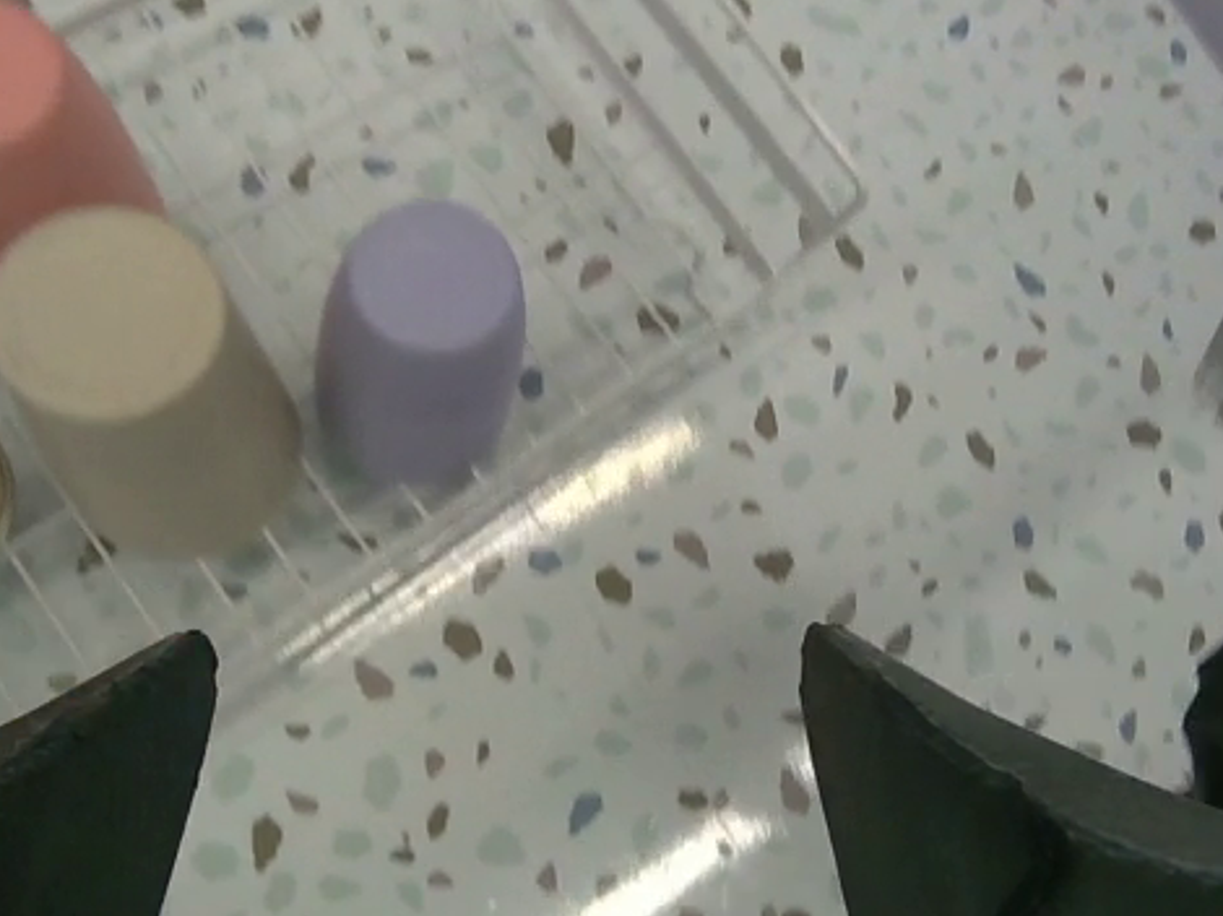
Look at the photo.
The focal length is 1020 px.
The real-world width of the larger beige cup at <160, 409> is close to 0.07 m.
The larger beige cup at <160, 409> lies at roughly 0.26 m from the camera.
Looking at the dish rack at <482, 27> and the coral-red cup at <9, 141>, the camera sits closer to the coral-red cup.
